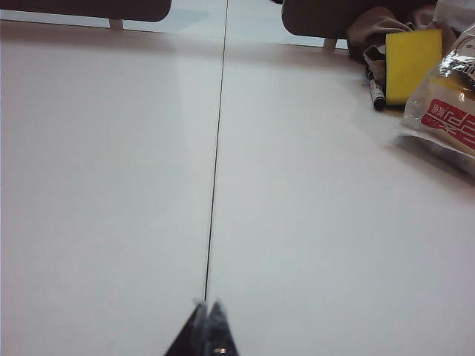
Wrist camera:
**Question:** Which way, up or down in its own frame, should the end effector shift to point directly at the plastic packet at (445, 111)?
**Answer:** Down.

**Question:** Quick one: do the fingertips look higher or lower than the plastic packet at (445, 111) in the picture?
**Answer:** Lower.

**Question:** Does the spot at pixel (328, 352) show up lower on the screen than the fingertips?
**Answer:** Yep.

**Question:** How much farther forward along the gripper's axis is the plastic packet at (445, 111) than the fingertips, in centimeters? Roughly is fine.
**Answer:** Approx. 27 centimeters.

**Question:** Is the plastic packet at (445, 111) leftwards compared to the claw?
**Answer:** nope

